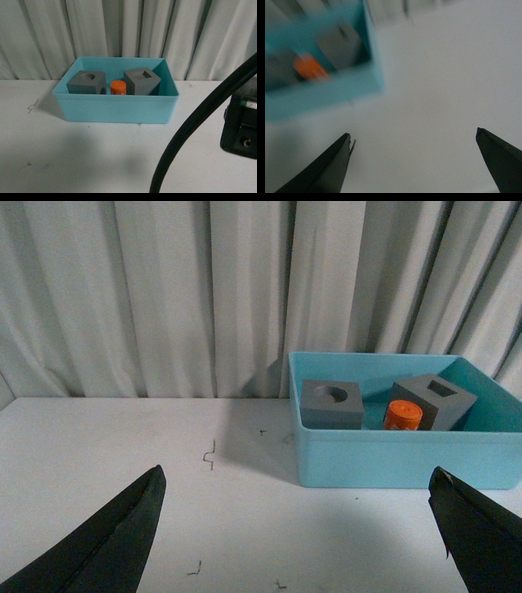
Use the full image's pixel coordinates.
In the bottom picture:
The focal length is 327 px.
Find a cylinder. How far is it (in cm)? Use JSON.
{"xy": [401, 415], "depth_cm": 45.2}
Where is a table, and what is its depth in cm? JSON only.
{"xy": [123, 447], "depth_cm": 50.9}
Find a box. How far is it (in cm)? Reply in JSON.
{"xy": [383, 458], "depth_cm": 40.5}
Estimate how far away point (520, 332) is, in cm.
57.8
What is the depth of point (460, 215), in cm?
45.7
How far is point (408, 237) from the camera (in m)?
0.476
